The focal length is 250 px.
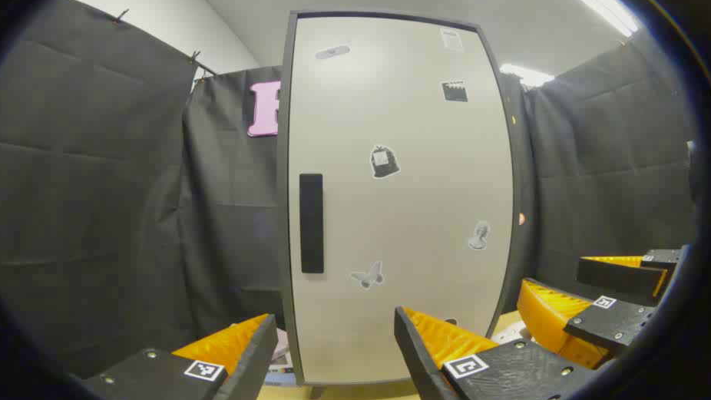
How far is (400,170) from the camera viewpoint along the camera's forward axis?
1.145 feet

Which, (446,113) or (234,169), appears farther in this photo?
(234,169)

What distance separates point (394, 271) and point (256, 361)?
11.48 inches

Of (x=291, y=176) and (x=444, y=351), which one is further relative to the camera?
(x=291, y=176)

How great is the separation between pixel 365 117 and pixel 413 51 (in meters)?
0.175

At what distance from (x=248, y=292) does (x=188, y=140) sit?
822 millimetres

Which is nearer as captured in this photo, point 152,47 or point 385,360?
point 385,360

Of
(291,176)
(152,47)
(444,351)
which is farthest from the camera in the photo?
(152,47)

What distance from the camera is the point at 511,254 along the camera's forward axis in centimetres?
37.0

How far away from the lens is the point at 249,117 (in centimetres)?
104.0

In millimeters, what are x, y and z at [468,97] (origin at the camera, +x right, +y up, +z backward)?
(199, 192, -353)

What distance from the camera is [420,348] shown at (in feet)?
0.298

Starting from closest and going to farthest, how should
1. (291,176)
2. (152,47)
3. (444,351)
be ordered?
(444,351) < (291,176) < (152,47)

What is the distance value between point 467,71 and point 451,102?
0.093 metres

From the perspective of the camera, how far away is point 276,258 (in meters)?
0.934

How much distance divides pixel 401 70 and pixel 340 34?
0.132m

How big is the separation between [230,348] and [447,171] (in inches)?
14.08

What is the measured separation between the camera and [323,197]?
1.119ft

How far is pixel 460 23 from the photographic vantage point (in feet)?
1.133

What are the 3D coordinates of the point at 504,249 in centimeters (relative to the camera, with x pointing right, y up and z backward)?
(26.5, -10.1, -37.1)

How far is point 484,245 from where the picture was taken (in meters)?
0.368

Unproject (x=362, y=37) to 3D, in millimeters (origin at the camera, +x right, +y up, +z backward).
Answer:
(23, 320, -341)

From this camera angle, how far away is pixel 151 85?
2.207ft
